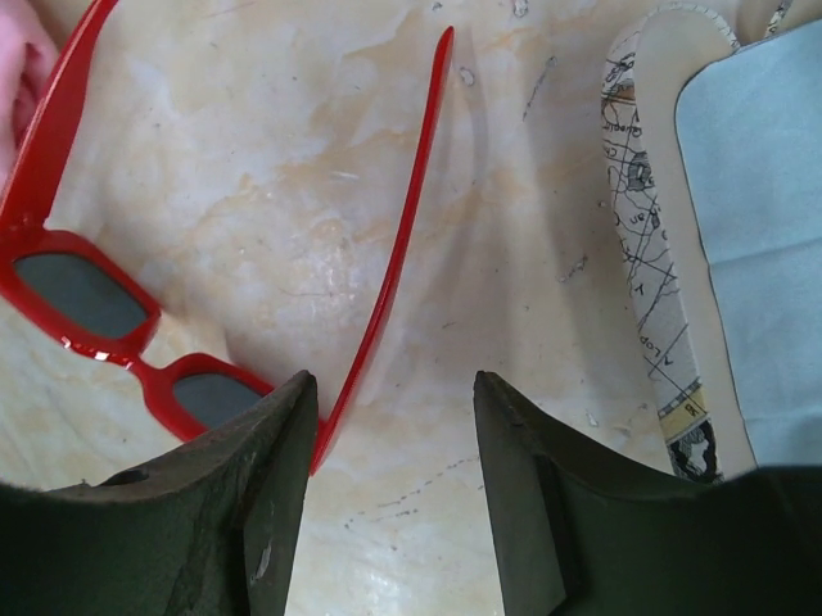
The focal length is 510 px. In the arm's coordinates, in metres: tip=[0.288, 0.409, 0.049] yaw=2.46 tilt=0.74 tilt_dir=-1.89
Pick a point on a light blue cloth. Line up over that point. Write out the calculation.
Light blue cloth: at (749, 114)
Spot straight below the gripper: (428, 351)
Offset right in the image ~ 0.088 m
Offset up in the image ~ 0.075 m
Image right, in the arm's axes = (cos(yaw), sin(yaw)) = (cos(2.46), sin(2.46)) = (-0.777, 0.630)
Image up, in the arm's axes = (-sin(yaw), cos(yaw)) = (-0.630, -0.777)
Move = offset right * image right + offset up * image up = 0.088 * (-0.777, 0.630) + 0.075 * (-0.630, -0.777) = (-0.116, -0.003) m
New position = tip + move = (0.288, 0.409) + (-0.116, -0.003) = (0.172, 0.406) m
Length of the move = sqrt((-0.116)**2 + (-0.003)**2) = 0.116 m
Lined up already (within 0.02 m)? 0.116 >= 0.02, so no
